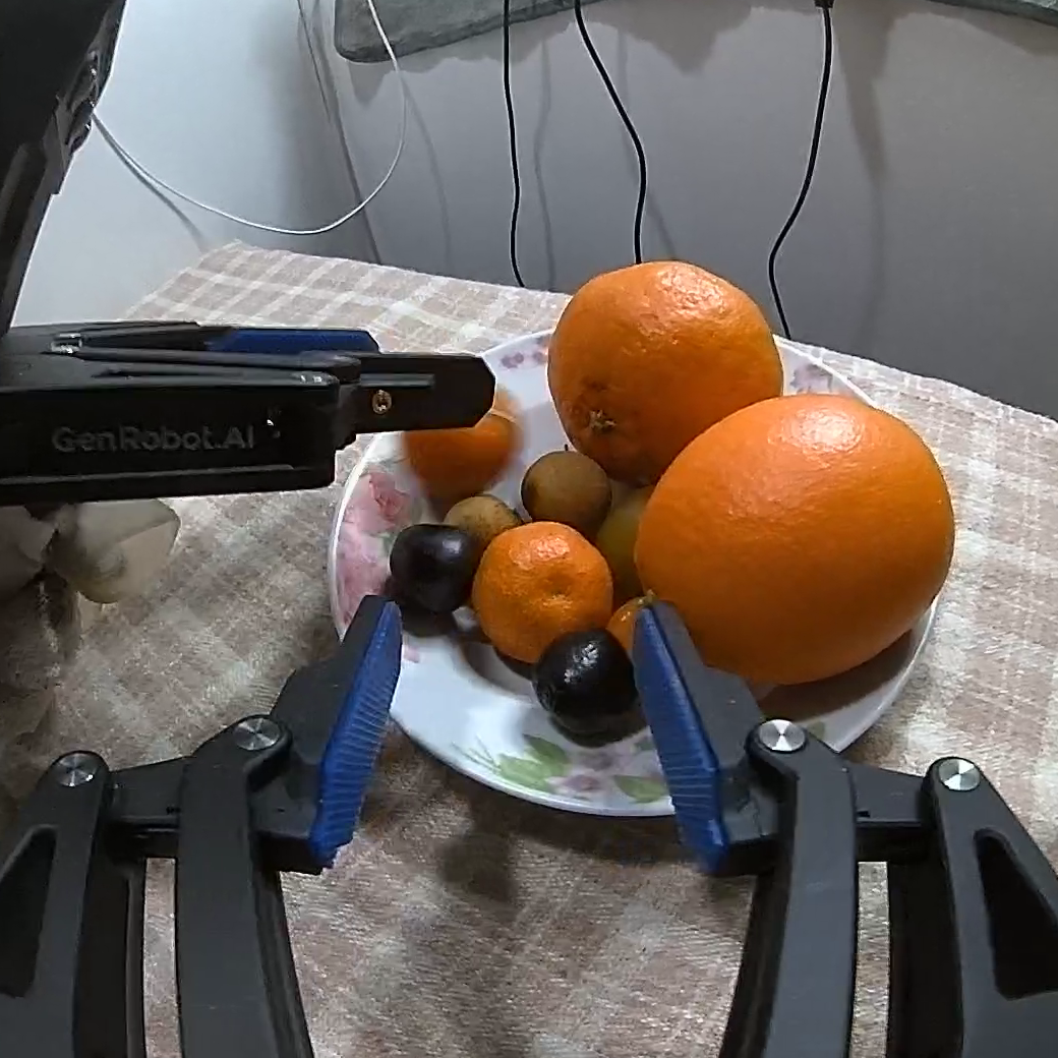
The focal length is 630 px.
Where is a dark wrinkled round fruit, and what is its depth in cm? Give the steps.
Location: (431, 560)
Edges: (421, 610), (442, 525)
Size in the image = √((442 − 421)² + (610 − 525)²) = 88 px
Real size ≈ 2.4 cm
Depth = focal length × real size / size in the image = 630 × 2.4 / 88 = 17.2 cm
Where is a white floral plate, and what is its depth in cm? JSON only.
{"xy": [465, 706], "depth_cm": 14.4}
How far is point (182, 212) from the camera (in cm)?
45.0
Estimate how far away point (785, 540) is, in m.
0.111
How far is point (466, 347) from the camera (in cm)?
30.1
